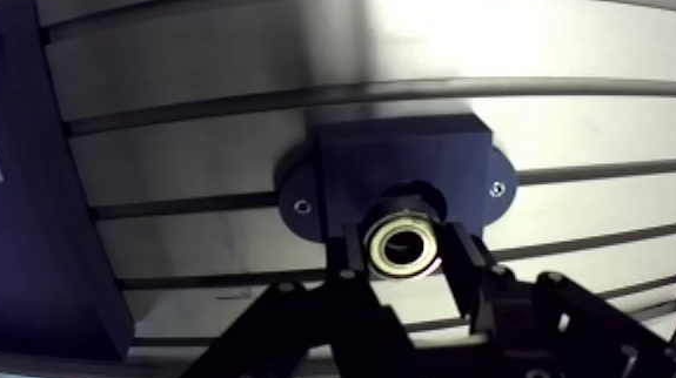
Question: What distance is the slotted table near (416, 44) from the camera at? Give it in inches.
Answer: 7.5 inches

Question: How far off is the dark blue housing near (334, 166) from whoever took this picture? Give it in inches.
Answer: 7.4 inches

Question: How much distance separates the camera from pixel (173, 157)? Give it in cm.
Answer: 20.9 centimeters

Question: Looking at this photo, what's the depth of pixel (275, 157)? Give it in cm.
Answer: 21.2 centimeters

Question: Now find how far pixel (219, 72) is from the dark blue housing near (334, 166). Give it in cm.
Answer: 6.6 centimeters

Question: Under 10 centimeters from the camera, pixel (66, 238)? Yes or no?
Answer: no

